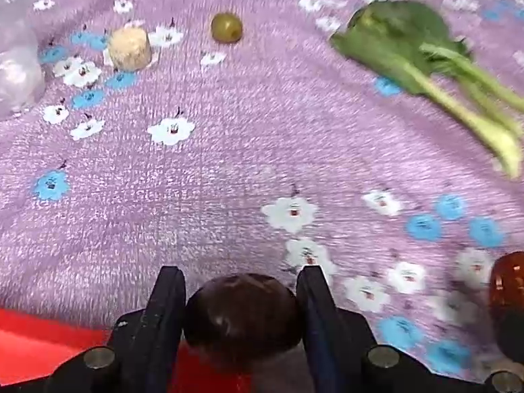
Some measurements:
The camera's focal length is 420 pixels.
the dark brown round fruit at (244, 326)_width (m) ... 0.032
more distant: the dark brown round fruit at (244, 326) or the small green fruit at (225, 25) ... small green fruit
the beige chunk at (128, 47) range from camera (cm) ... 27.1
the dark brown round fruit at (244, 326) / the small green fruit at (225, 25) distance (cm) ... 24.3
